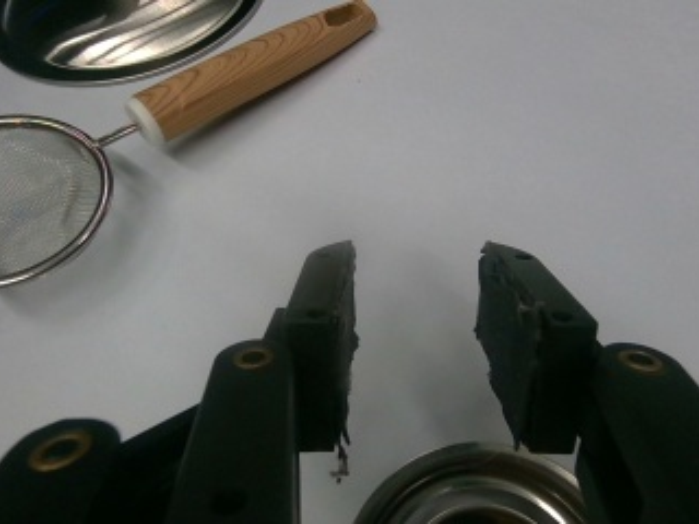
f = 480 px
> Which of these two is further from the camera: the point at <601, 228>, the point at <180, 160>? Tell me briefly.
The point at <180, 160> sits farther back.
> Kindly provide the distance between the point at <538, 86> and the point at <442, 453>. Tell me briefly.
Around 16.5 centimetres.
> In this picture, how far from the camera is the point at <92, 219>? Tell me briefly.
The camera is 16.2 centimetres from the point at <92, 219>.
